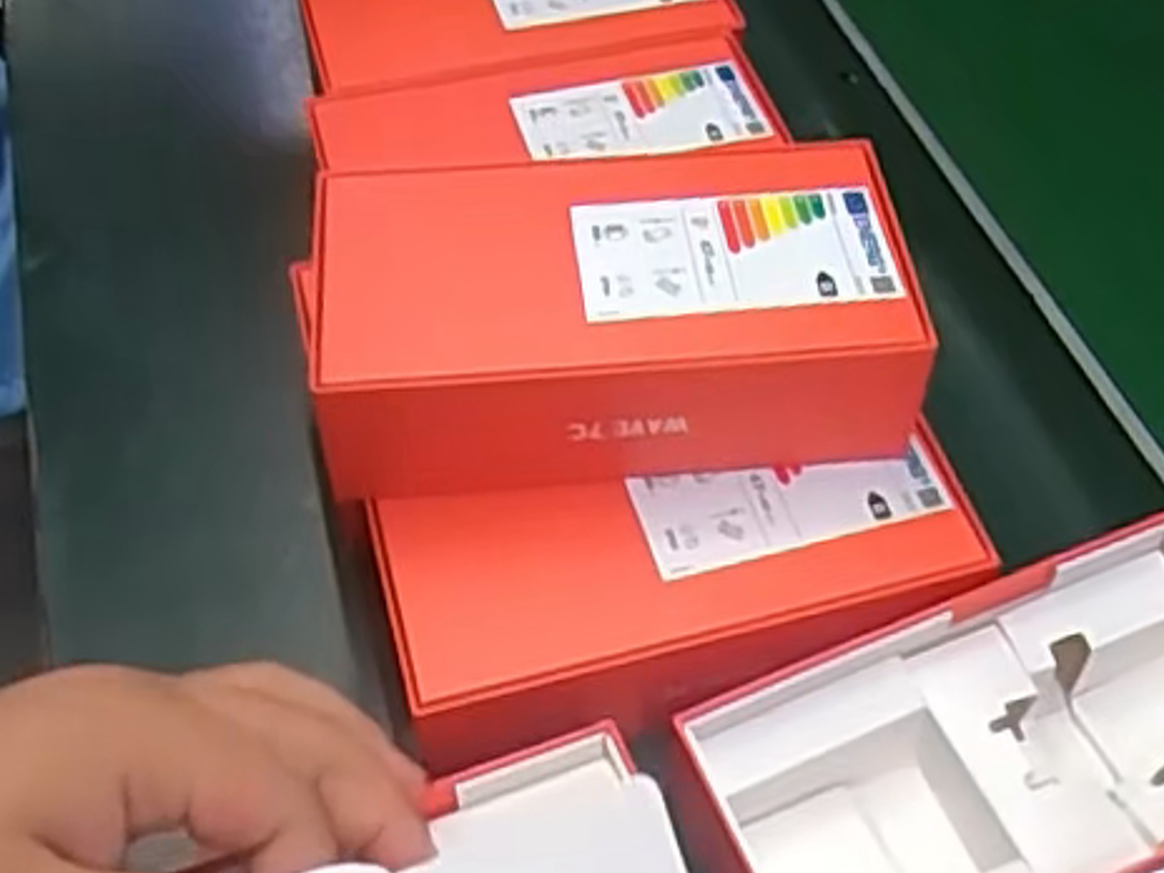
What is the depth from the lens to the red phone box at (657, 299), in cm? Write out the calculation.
Opposite edges: (307, 349), (927, 307)
Real span parallel to the image plane ≈ 19.4 cm
Span in pixels = √((927 − 307)² + (349 − 307)²) = 621 px
Focal length ≈ 1410 px
Distance from the camera = focal length × real span ÷ span in pixels = 1410 × 19.4 ÷ 621 = 44.0 cm
